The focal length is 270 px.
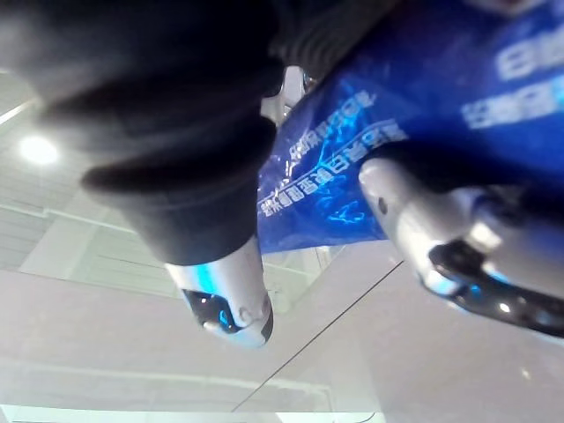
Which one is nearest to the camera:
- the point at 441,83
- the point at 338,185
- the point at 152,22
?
the point at 152,22

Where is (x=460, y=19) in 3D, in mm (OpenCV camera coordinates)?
(44, -47, 62)

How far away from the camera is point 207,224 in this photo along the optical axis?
7.5 cm

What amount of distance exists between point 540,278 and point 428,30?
0.064 m

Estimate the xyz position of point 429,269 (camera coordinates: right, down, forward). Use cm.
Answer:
(4.0, 1.3, 6.9)

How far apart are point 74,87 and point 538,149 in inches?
4.09

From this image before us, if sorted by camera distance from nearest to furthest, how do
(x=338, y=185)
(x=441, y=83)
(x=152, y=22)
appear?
(x=152, y=22), (x=441, y=83), (x=338, y=185)

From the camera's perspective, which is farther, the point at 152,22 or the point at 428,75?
the point at 428,75

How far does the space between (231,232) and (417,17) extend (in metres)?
0.075

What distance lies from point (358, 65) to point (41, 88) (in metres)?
0.075

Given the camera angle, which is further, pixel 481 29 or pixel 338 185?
pixel 338 185

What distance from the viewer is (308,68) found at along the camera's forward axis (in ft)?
0.232

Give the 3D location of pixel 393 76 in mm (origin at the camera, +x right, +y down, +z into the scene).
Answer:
(33, -41, 76)

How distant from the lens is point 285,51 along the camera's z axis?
0.064m

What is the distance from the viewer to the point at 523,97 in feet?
0.199

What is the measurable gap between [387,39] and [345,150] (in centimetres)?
4.8

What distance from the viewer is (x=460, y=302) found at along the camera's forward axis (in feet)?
0.221

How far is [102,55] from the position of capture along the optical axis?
0.048 metres

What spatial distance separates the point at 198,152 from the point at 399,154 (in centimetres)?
8.2

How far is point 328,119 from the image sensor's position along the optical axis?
11.3cm

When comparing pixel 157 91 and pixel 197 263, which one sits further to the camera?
pixel 197 263

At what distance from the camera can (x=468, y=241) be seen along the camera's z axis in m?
0.066

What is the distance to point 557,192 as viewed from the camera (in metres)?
0.063
